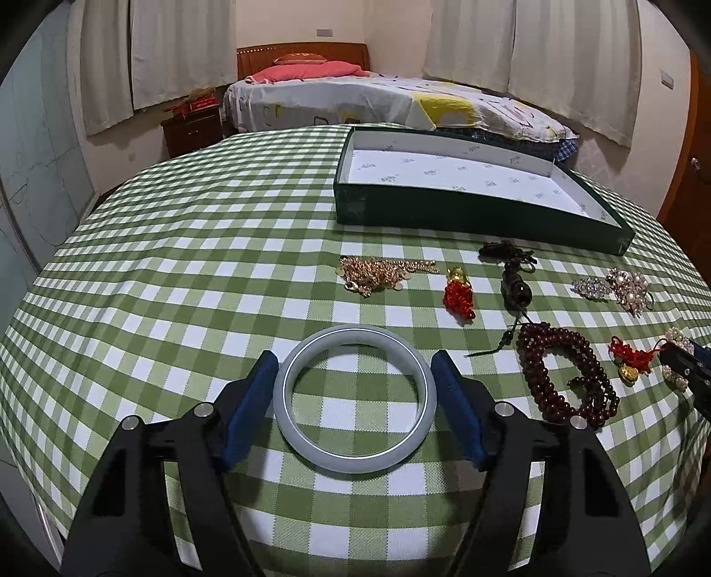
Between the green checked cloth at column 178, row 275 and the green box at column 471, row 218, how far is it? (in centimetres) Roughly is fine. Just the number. 22
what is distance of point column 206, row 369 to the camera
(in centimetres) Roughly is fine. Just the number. 12
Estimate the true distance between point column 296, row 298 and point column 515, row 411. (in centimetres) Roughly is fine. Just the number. 13
